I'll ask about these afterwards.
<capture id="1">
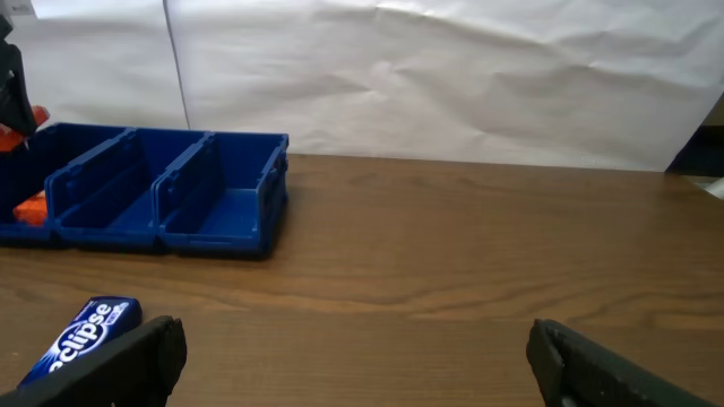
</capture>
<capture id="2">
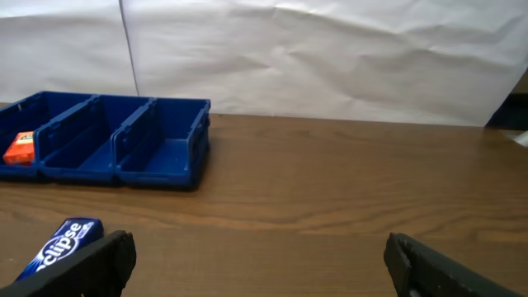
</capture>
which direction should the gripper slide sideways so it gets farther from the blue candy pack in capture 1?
Right.
